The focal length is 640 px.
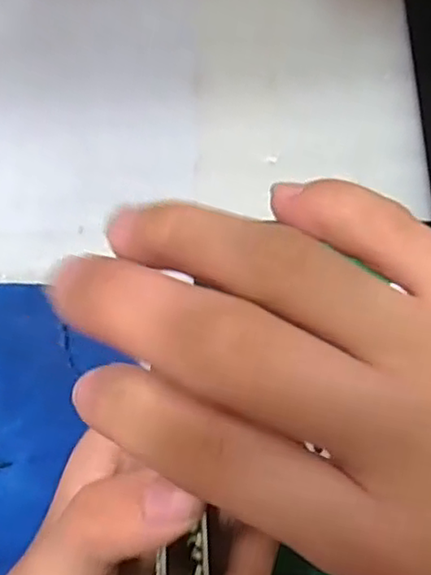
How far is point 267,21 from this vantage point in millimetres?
380

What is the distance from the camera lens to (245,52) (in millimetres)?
373

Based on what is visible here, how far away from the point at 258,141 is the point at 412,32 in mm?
100

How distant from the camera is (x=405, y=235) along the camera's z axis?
0.449 feet

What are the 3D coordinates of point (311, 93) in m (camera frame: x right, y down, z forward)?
(0.053, -0.097, 0.362)

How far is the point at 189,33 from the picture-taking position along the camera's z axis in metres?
0.379

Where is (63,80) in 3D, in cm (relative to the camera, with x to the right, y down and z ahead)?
(-7.3, -9.9, 37.1)

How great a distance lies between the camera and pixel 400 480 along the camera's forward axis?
11.1cm

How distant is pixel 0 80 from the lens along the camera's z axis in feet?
1.227

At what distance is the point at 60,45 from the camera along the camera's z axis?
1.244 feet

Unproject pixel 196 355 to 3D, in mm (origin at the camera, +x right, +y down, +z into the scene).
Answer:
(-3, 12, 109)

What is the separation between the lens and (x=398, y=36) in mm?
367

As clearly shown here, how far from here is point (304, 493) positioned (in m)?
0.115
